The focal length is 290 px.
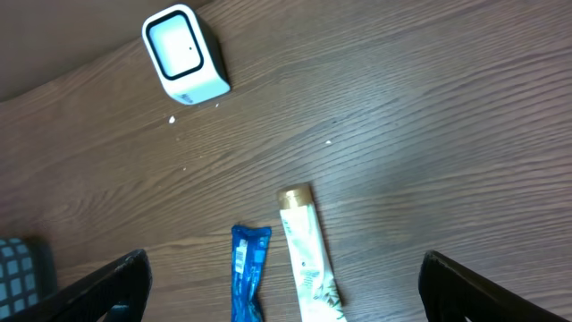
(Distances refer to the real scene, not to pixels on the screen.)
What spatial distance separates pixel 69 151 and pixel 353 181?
0.551 m

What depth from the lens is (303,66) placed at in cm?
44.0

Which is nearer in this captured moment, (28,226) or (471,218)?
(471,218)

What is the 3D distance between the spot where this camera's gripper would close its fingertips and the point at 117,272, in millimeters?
48

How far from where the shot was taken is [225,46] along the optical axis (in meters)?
0.478

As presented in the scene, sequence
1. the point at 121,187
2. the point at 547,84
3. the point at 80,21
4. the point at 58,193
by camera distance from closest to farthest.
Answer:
the point at 547,84 < the point at 80,21 < the point at 121,187 < the point at 58,193

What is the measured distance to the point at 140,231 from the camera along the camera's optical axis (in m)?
0.519

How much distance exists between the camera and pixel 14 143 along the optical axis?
24.25 inches

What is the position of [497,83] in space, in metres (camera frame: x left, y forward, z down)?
(-0.274, 0.368, -0.097)

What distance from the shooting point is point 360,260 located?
0.411 m

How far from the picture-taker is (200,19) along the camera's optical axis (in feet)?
1.382

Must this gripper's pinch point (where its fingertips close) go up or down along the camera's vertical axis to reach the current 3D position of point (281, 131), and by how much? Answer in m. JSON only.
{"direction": "up", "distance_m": 0.079}

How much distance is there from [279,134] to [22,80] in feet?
1.792

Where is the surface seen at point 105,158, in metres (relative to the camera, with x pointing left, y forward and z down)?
(0.336, 0.545, -0.001)

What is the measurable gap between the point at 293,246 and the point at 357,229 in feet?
0.311

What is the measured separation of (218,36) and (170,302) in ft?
1.517

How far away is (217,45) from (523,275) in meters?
0.536

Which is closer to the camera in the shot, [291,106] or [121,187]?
[291,106]

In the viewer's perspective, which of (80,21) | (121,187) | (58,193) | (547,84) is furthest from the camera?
(58,193)

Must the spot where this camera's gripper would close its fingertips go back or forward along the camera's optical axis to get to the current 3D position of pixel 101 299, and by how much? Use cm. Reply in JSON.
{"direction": "back", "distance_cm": 2.4}

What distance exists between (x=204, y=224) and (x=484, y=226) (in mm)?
407

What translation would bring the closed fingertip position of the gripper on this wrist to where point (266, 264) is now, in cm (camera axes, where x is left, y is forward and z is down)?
(2.5, 35.6, 12.8)

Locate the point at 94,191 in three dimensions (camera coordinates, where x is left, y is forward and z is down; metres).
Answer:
(0.362, 0.551, 0.062)

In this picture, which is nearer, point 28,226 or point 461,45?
point 461,45

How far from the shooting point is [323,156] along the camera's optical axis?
0.429 metres

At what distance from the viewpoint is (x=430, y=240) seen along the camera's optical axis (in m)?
0.386

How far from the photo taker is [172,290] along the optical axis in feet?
1.633
